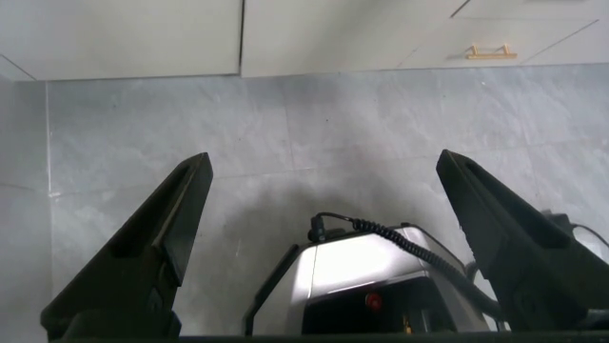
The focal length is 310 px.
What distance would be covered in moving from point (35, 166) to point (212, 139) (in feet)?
1.240

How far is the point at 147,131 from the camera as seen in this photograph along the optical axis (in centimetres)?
76.9

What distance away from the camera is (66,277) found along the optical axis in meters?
0.687

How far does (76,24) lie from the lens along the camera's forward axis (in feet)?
1.590

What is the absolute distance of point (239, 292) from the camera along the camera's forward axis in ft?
2.529

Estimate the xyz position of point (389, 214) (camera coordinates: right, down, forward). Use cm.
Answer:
(24.6, 11.0, 89.3)

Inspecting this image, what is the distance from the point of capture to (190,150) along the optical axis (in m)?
0.788

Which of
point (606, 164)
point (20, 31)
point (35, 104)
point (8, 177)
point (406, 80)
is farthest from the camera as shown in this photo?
point (606, 164)

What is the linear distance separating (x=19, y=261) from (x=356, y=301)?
65.5 cm

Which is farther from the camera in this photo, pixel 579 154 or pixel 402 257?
pixel 579 154

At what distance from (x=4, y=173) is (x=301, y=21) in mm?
628

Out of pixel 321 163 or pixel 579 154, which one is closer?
pixel 321 163

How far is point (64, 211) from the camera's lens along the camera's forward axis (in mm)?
704

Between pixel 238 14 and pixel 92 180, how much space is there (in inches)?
20.53

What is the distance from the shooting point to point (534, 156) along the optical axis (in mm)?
1040

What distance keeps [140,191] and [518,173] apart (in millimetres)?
1134

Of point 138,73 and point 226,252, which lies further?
point 226,252

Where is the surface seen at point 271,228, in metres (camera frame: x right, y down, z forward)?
(-0.085, 0.135, 0.810)

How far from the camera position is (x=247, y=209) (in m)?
0.802

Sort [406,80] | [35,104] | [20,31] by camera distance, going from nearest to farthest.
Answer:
[20,31], [35,104], [406,80]

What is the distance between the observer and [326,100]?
2.945 ft

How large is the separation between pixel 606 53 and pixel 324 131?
3.037 ft

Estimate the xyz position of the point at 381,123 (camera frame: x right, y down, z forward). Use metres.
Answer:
(0.230, -0.159, 0.929)
